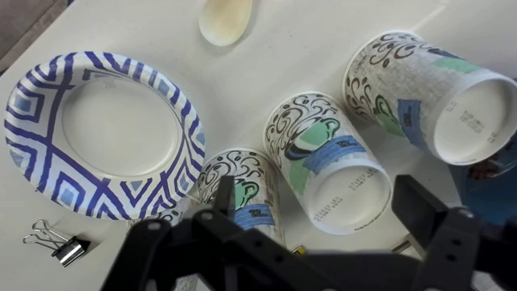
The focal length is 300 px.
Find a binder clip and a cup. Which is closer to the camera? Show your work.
Binder clip: at (69, 247), depth ≈ 31.7 cm
Cup: at (316, 148), depth ≈ 21.0 cm
Depths: 21.0 < 31.7
Closer to the camera: cup
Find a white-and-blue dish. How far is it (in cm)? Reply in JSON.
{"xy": [105, 136], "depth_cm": 27.2}
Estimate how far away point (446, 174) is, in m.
0.36
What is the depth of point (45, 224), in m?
0.31
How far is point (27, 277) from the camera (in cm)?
34.0
